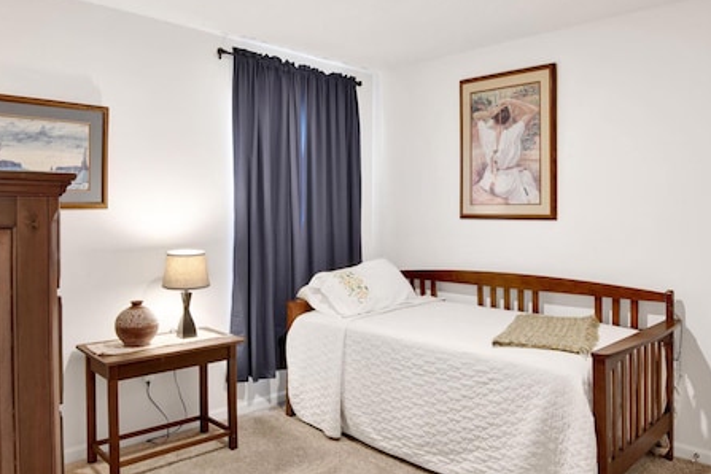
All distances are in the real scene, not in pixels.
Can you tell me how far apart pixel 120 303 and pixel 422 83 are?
241 cm

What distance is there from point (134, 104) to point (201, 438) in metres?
1.77

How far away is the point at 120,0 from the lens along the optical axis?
9.68 ft

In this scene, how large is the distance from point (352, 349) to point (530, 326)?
94 centimetres

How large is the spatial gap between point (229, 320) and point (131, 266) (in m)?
0.69

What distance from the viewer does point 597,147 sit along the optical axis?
3.19 metres

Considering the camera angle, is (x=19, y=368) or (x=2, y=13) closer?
(x=19, y=368)

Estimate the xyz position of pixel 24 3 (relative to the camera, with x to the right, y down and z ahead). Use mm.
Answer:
(-1555, -1098, 2767)

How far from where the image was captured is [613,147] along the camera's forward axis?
3129mm

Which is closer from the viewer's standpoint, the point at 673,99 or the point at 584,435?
the point at 584,435

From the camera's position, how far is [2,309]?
1.04m

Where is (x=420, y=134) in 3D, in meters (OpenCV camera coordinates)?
(0.46, -0.72, 4.09)

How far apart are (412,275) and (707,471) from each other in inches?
79.1

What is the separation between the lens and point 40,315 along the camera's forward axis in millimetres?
1063

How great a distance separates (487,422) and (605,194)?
4.73 ft

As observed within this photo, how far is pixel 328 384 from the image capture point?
3.27m

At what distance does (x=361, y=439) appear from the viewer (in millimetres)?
3168

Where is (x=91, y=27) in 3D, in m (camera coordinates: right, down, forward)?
(-1.34, -1.06, 2.97)

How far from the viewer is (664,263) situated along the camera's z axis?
2.96 meters

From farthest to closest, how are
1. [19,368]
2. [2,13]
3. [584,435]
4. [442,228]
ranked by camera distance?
[442,228] > [2,13] > [584,435] > [19,368]

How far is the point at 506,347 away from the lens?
2613 mm

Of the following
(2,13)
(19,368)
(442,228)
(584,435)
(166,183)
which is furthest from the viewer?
(442,228)
